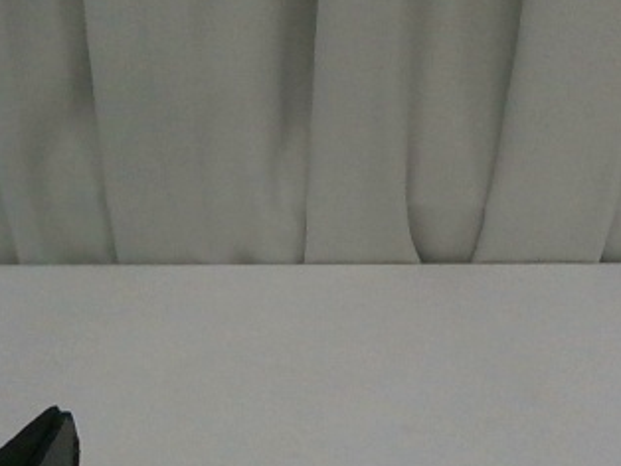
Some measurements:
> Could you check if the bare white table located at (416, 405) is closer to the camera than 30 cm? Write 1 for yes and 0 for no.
0
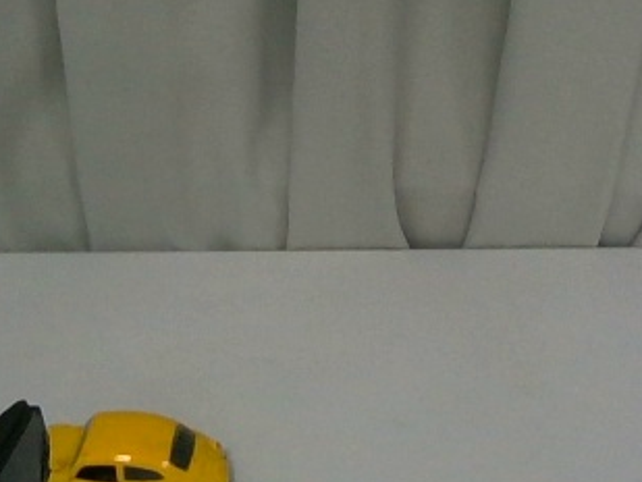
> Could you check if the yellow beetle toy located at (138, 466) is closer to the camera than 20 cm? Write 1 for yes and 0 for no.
0
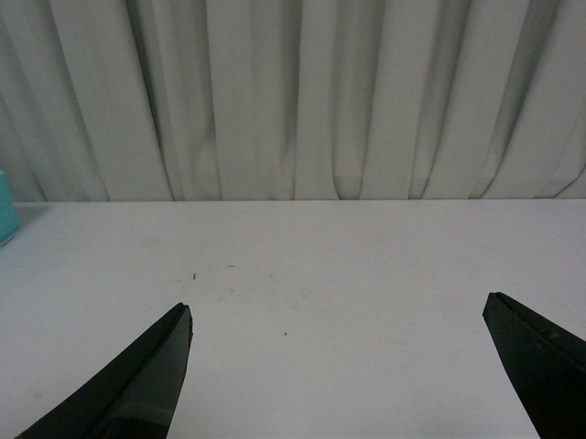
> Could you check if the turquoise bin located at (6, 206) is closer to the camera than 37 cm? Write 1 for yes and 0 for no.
0
